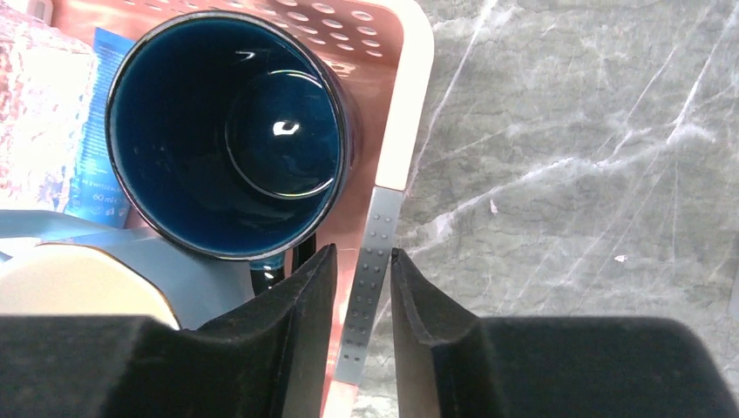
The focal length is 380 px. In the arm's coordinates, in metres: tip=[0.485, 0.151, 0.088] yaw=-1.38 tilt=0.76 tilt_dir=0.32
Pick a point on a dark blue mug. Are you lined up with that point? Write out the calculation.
Dark blue mug: at (232, 117)
Going straight down, the gripper lands at: (361, 254)
Gap right in the picture ~ -0.078 m
Gap up in the picture ~ 0.060 m
Picture right, in the arm's axes = (cos(yaw), sin(yaw)) = (cos(-1.38), sin(-1.38)) = (0.190, -0.982)
Picture up, in the arm's axes = (-sin(yaw), cos(yaw)) = (0.982, 0.190)
Move = gap right * picture right + gap up * picture up = -0.078 * (0.190, -0.982) + 0.060 * (0.982, 0.190) = (0.044, 0.088) m
Goal = tip + move = (0.485, 0.151) + (0.044, 0.088) = (0.529, 0.239) m
Distance to move = sqrt(0.044**2 + 0.088**2) = 0.098 m
Lined up (within 0.02 m)? 0.098 >= 0.02, so no
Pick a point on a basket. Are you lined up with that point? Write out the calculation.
Basket: at (368, 35)
Going straight down, the gripper lands at: (361, 254)
Gap right in the picture ~ 0.000 m
Gap up in the picture ~ 0.089 m
Picture right, in the arm's axes = (cos(yaw), sin(yaw)) = (cos(-1.38), sin(-1.38)) = (0.190, -0.982)
Picture up, in the arm's axes = (-sin(yaw), cos(yaw)) = (0.982, 0.190)
Move = gap right * picture right + gap up * picture up = 0.000 * (0.190, -0.982) + 0.089 * (0.982, 0.190) = (0.087, 0.017) m
Goal = tip + move = (0.485, 0.151) + (0.087, 0.017) = (0.572, 0.168) m
Distance to move = sqrt(0.087**2 + 0.017**2) = 0.089 m
Lined up (within 0.02 m)? 0.089 >= 0.02, so no
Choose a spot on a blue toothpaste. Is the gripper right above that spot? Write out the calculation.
Blue toothpaste: at (98, 204)
Going straight down, the gripper lands at: (361, 254)
Gap right in the picture ~ -0.156 m
Gap up in the picture ~ 0.014 m
Picture right, in the arm's axes = (cos(yaw), sin(yaw)) = (cos(-1.38), sin(-1.38)) = (0.190, -0.982)
Picture up, in the arm's axes = (-sin(yaw), cos(yaw)) = (0.982, 0.190)
Move = gap right * picture right + gap up * picture up = -0.156 * (0.190, -0.982) + 0.014 * (0.982, 0.190) = (-0.016, 0.156) m
Goal = tip + move = (0.485, 0.151) + (-0.016, 0.156) = (0.469, 0.307) m
Distance to move = sqrt((-0.016)**2 + 0.156**2) = 0.157 m
Lined up (within 0.02 m)? 0.157 >= 0.02, so no
